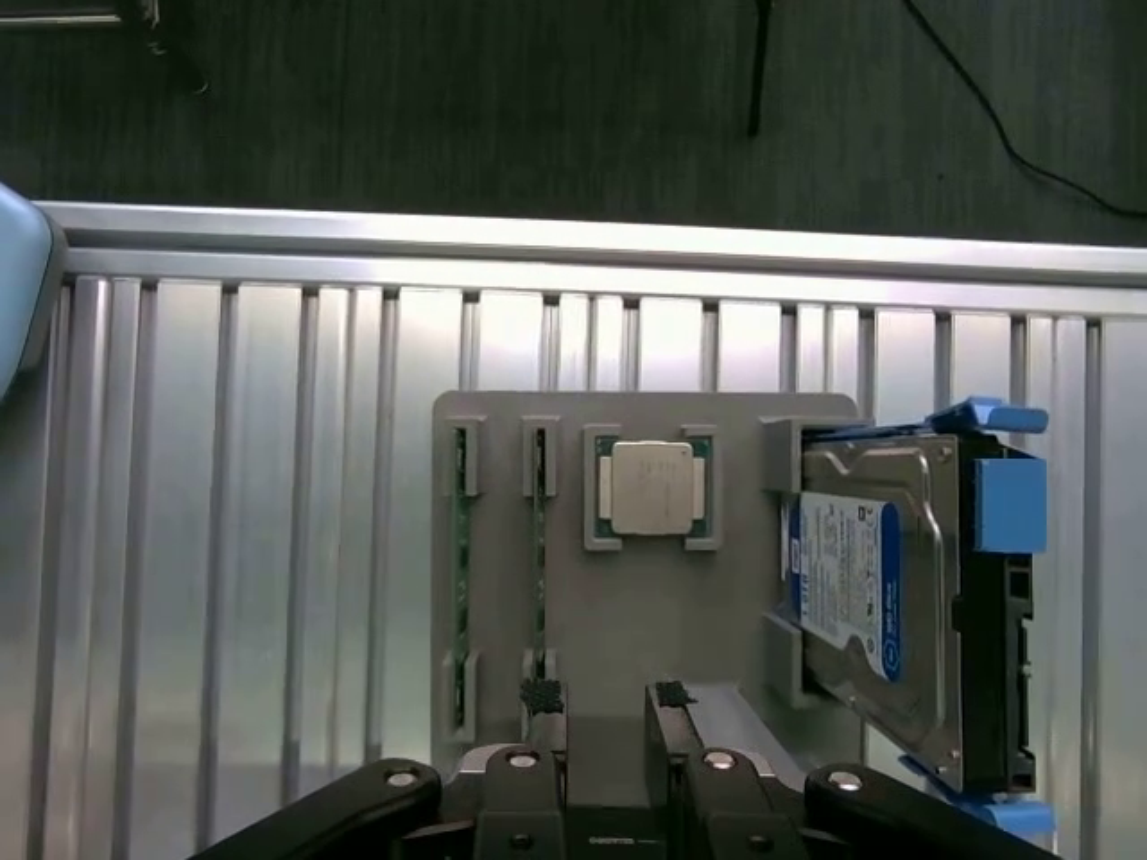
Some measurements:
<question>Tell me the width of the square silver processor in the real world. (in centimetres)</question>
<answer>4.3</answer>
